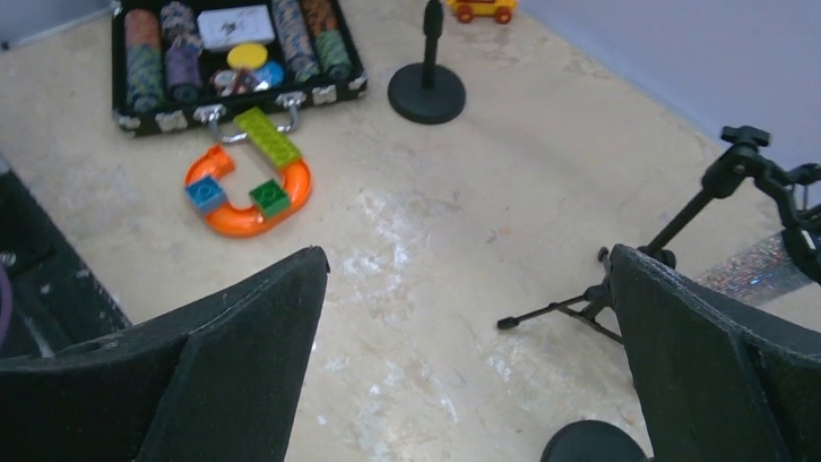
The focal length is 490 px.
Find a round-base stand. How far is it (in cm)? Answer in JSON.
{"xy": [430, 105], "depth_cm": 66.6}
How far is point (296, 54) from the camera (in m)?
0.64
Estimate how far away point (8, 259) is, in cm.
48.2
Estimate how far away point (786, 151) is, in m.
0.69
